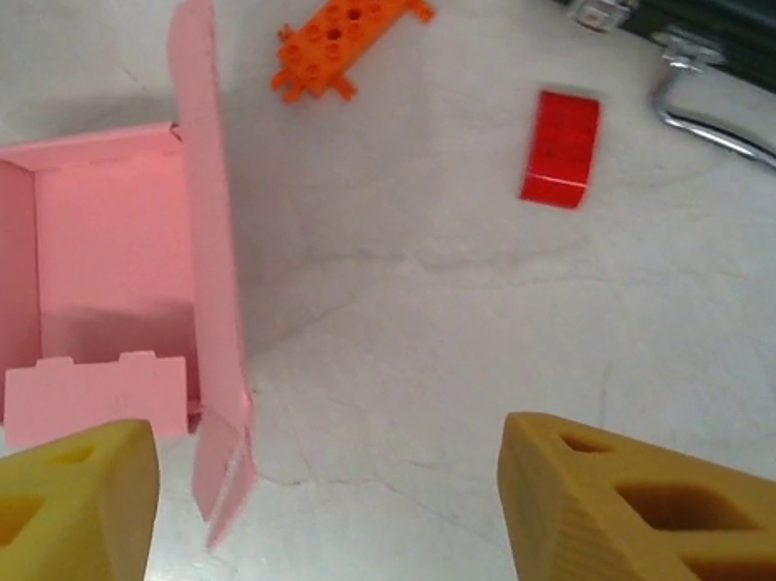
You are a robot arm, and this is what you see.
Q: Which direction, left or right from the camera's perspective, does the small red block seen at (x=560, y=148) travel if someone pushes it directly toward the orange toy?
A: left
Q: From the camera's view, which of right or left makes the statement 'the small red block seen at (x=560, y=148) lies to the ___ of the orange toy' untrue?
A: left
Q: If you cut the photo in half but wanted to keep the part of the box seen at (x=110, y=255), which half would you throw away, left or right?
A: right
